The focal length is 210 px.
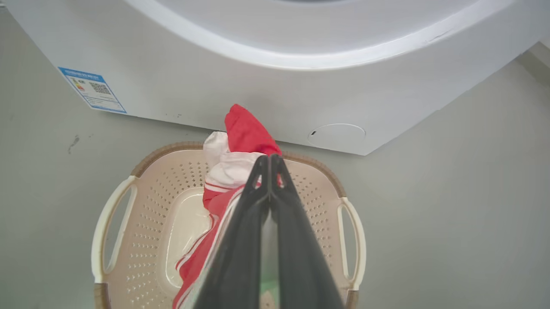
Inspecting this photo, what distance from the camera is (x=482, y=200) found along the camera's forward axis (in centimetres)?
56.6

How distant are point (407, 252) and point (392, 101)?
0.35 metres

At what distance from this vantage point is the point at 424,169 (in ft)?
1.87

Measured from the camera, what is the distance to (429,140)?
2.035ft

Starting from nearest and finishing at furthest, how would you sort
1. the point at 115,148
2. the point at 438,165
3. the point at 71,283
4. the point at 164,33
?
the point at 164,33, the point at 71,283, the point at 115,148, the point at 438,165

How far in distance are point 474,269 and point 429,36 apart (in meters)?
0.57

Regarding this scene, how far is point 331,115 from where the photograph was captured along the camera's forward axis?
374 millimetres

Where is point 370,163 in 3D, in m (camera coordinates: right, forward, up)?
(0.248, 0.541, -0.037)

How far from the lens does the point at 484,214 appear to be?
0.55 metres

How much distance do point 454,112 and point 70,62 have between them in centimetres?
99.7

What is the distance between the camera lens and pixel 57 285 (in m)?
0.32

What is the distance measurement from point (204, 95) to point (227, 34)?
0.381 feet

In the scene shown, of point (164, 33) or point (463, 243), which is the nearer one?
point (164, 33)

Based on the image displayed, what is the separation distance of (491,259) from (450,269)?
145mm

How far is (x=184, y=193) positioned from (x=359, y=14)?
396mm

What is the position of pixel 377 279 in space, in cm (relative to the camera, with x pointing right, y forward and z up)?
(21.2, 42.4, -26.6)

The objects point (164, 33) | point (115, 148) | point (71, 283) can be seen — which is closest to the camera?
point (164, 33)

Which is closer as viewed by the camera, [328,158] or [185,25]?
[185,25]

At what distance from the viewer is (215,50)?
272 millimetres

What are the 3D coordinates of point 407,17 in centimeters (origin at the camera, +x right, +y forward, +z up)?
(14.9, 23.0, 14.8)

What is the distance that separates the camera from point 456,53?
0.24 metres

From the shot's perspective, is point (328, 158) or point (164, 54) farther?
point (328, 158)

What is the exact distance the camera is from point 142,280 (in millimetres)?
296
